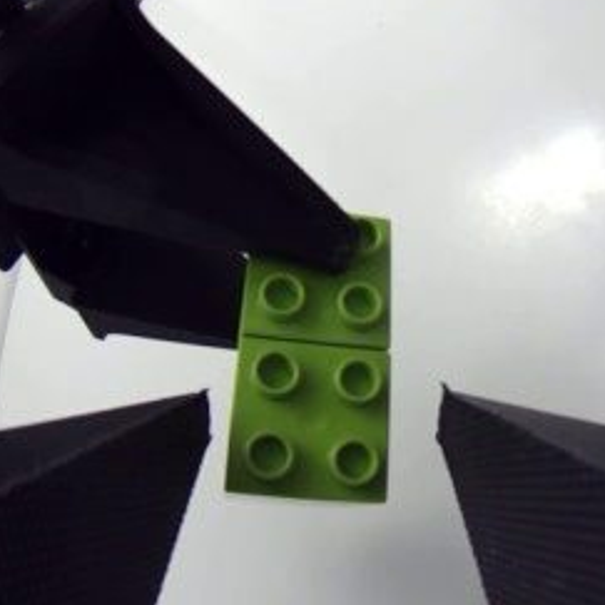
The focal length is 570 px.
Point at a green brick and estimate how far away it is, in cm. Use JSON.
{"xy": [309, 419], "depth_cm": 10.5}
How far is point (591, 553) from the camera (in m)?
0.062
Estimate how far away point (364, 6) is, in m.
0.407
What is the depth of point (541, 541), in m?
0.078
